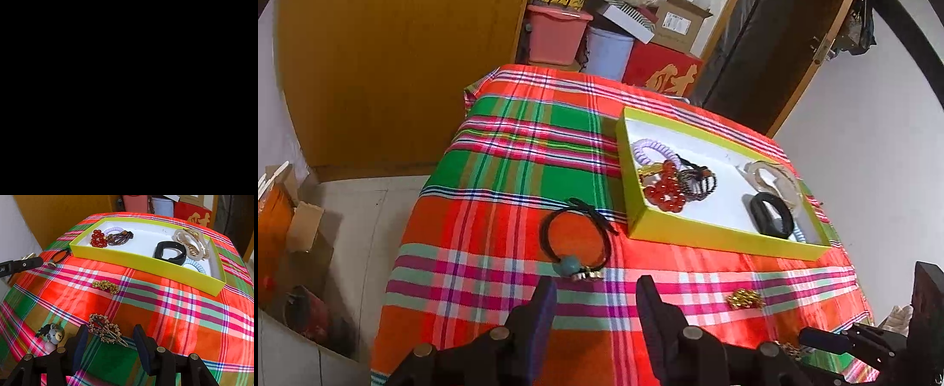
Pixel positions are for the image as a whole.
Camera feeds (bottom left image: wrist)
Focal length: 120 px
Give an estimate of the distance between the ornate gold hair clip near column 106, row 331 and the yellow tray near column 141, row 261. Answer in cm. Roughly 10.7 cm in a straight line.
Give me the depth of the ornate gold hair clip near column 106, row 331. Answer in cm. Roughly 13.2 cm from the viewpoint.
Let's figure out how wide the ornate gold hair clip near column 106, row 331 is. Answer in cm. Somewhere near 2.5 cm.
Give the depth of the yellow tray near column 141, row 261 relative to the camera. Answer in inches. 6.3 in, roughly.
